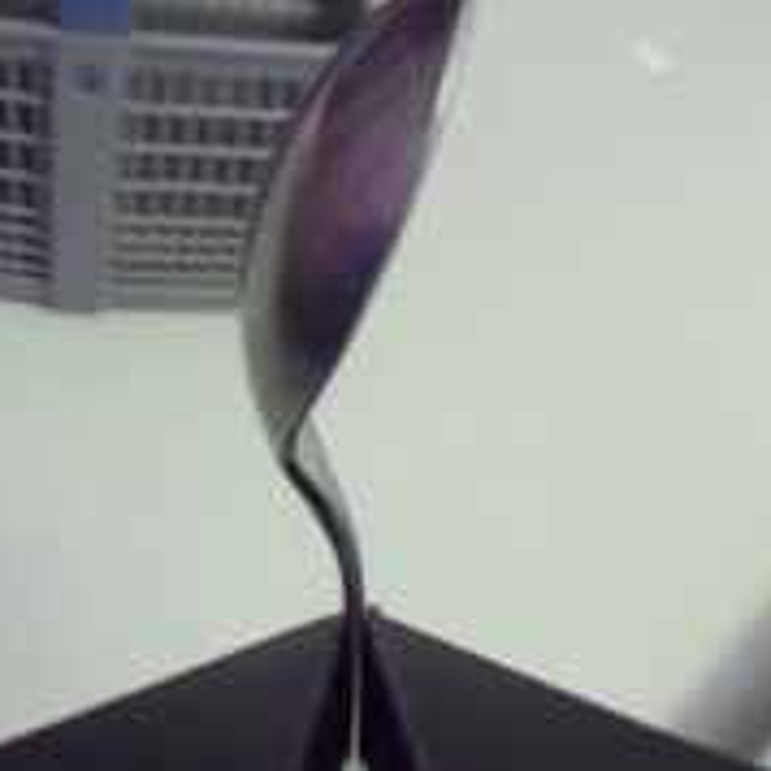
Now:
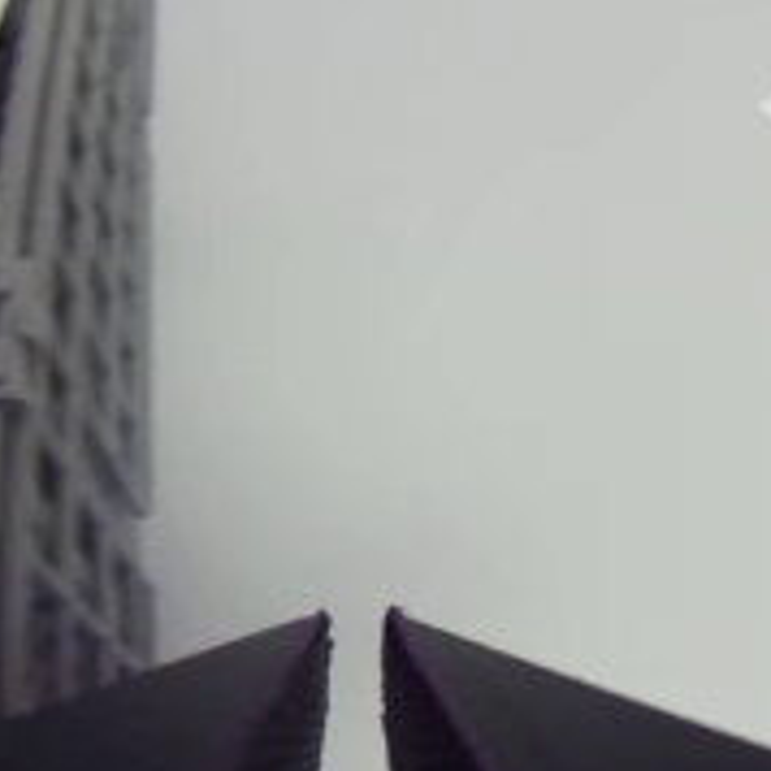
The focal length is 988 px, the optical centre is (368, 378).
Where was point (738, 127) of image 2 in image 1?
[617, 56]
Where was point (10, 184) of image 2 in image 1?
out of view
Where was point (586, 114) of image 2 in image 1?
[528, 31]
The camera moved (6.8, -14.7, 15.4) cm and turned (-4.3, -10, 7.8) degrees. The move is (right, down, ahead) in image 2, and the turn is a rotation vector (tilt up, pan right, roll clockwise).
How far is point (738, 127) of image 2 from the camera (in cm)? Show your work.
In image 1: (617, 56)
Lens distortion: too large to triangulate
Estimated depth ~ 29.3 cm
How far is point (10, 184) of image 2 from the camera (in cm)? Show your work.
In image 1: out of view, so can't triangulate
Estimated depth ~ 12.1 cm
